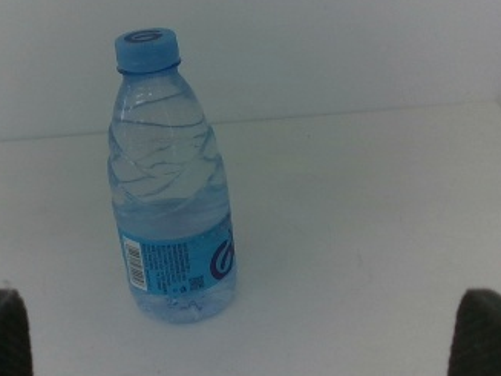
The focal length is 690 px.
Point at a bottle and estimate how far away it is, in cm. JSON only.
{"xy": [167, 181], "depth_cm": 35.5}
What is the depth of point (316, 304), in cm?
39.8
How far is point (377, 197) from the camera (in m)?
0.50
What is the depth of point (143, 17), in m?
0.61
